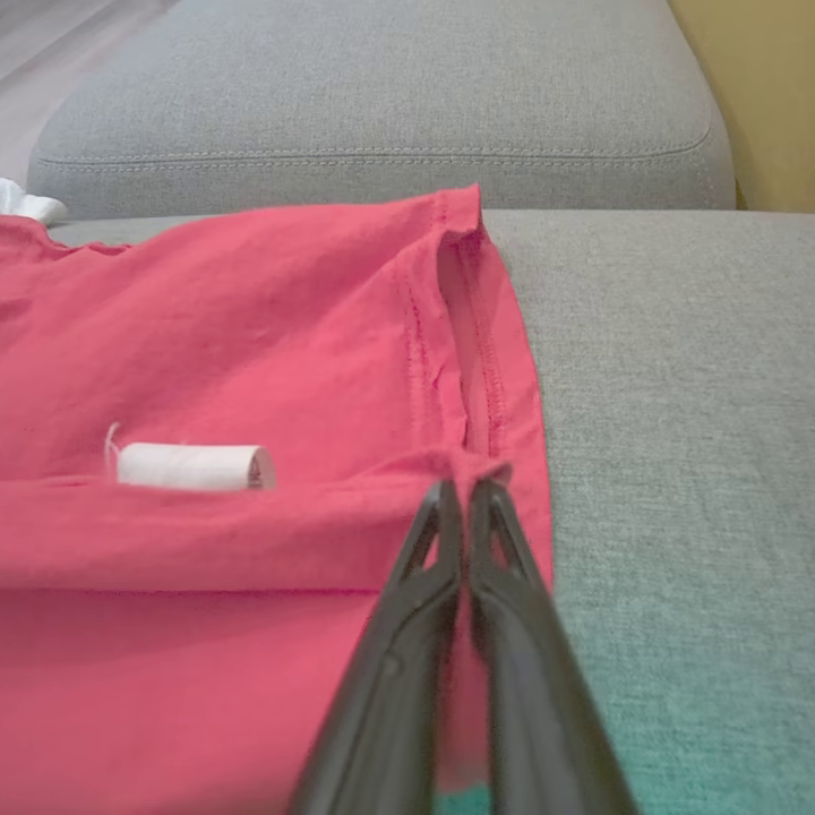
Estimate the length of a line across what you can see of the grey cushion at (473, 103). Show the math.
True span ≈ 49.5 cm
Opposite edges: (59, 110), (712, 99)
Span in pixels = √((712 - 59)² + (110 - 99)²) = 653 px
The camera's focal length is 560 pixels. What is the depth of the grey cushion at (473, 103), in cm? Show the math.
Distance = focal length × true span / span in pixels = 560 × 49.5 / 653 = 42.5 cm
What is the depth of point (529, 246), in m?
0.236
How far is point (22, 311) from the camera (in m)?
0.186
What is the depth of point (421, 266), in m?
0.181
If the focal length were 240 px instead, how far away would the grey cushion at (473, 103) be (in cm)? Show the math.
Distance = focal length × true span / span in pixels = 240 × 49.5 / 653 = 18.2 cm
